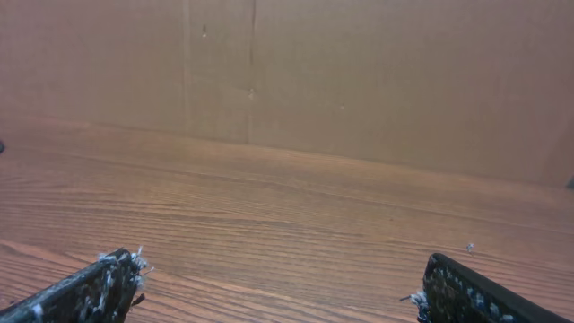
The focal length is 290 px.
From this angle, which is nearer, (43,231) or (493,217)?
(43,231)

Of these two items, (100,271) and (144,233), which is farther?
(144,233)

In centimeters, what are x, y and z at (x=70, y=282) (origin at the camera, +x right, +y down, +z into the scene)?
(-5.1, 2.9, 6.9)

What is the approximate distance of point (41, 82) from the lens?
2.209 ft

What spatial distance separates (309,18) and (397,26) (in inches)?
6.27

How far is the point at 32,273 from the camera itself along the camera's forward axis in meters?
0.30

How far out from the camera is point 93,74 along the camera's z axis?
0.65 metres

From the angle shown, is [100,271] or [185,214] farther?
[185,214]

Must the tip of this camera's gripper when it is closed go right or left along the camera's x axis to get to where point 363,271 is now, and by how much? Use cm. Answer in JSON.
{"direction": "right", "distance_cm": 9.2}

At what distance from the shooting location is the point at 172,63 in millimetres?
610

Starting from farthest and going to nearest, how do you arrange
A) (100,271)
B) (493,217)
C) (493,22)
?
1. (493,22)
2. (493,217)
3. (100,271)

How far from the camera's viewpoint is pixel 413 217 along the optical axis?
0.44 metres

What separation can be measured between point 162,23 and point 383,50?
0.44 m

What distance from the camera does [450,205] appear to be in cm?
48.3

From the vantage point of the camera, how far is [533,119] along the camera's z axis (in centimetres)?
54.5

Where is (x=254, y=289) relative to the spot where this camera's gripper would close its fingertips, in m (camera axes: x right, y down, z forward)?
(-0.031, 0.100, 0.209)

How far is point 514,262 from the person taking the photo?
372 millimetres

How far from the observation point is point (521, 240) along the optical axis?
16.28 inches

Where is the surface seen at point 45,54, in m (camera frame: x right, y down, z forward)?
(-0.536, -0.237, 0.645)

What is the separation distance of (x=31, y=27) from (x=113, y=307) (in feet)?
2.65

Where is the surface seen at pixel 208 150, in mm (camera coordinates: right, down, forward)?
(-158, -20, 606)

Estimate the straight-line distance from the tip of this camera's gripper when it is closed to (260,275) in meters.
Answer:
0.24

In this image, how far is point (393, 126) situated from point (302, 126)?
7.28 inches

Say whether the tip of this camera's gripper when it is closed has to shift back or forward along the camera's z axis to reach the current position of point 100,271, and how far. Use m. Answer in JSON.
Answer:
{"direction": "back", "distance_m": 0.019}

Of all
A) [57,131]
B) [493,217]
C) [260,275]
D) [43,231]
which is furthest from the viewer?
[57,131]

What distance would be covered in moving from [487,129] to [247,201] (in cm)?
48.5

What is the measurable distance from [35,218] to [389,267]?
454 millimetres
